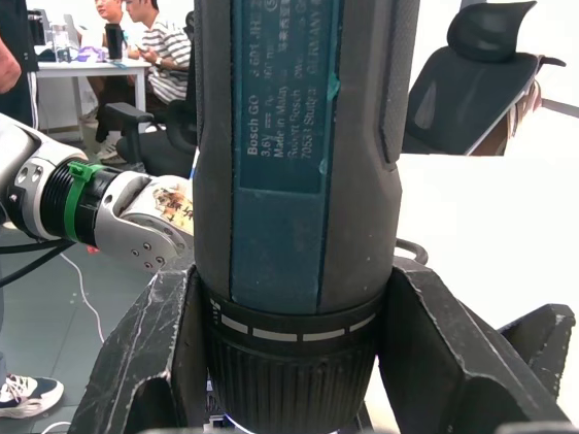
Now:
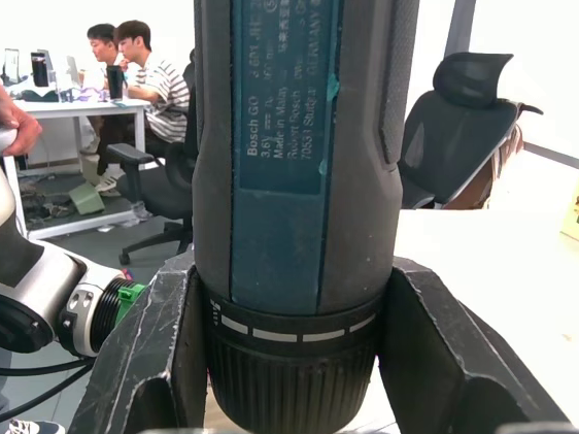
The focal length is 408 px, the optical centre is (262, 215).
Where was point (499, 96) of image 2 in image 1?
[517, 50]
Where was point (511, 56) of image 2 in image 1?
[533, 3]
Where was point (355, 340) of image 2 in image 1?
on the gripper
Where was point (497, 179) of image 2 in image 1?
[511, 138]
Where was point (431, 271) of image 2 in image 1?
on the gripper
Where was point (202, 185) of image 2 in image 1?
on the gripper
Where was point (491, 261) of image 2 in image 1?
[512, 202]
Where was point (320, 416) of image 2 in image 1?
on the gripper
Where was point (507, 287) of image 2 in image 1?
[530, 225]
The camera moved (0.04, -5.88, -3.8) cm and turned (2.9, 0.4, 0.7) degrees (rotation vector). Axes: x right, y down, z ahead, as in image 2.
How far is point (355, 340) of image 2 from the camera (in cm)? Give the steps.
In image 1: it moves with the camera, so can't triangulate
Depth ≈ 7.5 cm
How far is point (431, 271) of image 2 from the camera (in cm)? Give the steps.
In image 1: it moves with the camera, so can't triangulate
Depth ≈ 7.6 cm
